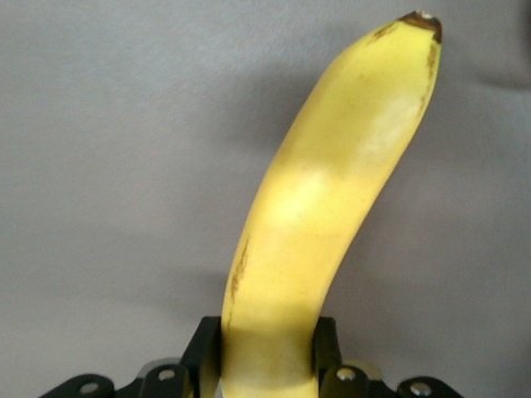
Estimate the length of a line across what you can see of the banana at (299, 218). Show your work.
Actual size ≈ 3.6 cm
Edge pixels: (254, 202), (352, 238)
Apparent size = √((352 − 254)² + (238 − 202)²) = 104 px
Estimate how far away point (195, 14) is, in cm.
17.1
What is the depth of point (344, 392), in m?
0.110
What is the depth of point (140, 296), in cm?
20.5
